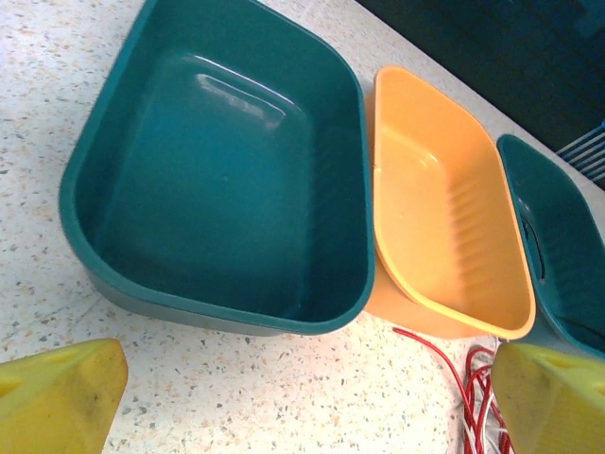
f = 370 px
Query: i need the depth for the spot at pixel x=318, y=186
Result: 29.7 cm
Query: How far back from the lens is the spot at pixel x=77, y=33?
Result: 26.3 cm
Query: Tell me how far into the scene the spot at pixel x=423, y=429 sits, measured from the camera.
Result: 26.3 cm
Query: Which of these is closer to the viewer: the spot at pixel x=325, y=308 or the spot at pixel x=585, y=214?
Result: The spot at pixel x=325, y=308
Query: In this picture, how far from the camera is the spot at pixel x=7, y=172?
Result: 20.0 cm
Query: the depth at the spot at pixel x=27, y=305?
Result: 17.8 cm
